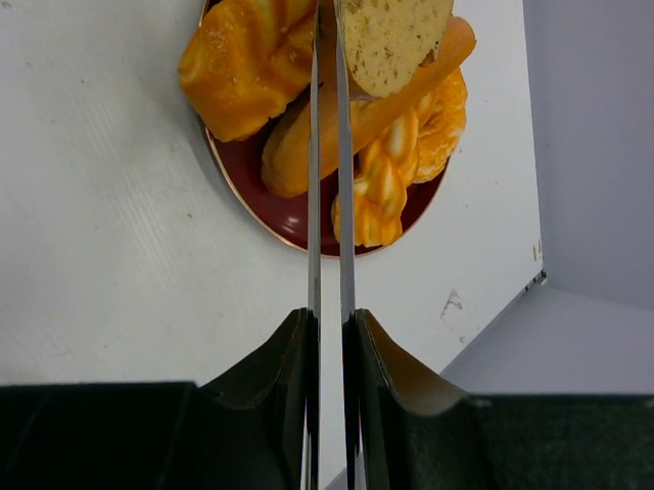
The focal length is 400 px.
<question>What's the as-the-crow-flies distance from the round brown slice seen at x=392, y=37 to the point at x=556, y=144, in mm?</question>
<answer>about 529 millimetres</answer>
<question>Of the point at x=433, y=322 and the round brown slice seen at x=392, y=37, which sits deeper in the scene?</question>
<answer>the point at x=433, y=322</answer>
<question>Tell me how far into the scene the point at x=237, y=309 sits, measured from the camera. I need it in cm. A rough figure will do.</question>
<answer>about 36 centimetres</answer>
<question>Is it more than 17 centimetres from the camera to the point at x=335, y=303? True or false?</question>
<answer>true</answer>
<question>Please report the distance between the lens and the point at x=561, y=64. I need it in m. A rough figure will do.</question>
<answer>about 0.58 metres</answer>
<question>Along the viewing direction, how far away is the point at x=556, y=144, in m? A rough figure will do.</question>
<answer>about 0.64 metres</answer>
